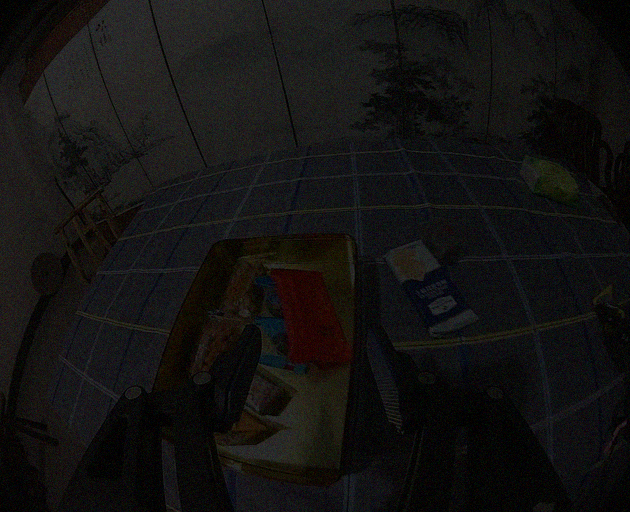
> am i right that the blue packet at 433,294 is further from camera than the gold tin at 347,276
nope
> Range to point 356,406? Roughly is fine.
19 centimeters
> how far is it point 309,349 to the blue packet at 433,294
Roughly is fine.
15 centimeters
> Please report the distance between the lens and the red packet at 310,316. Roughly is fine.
24 centimeters
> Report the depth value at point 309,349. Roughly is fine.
22 centimeters
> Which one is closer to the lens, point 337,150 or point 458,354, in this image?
point 458,354
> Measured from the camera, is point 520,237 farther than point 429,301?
yep
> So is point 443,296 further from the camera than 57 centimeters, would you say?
nope
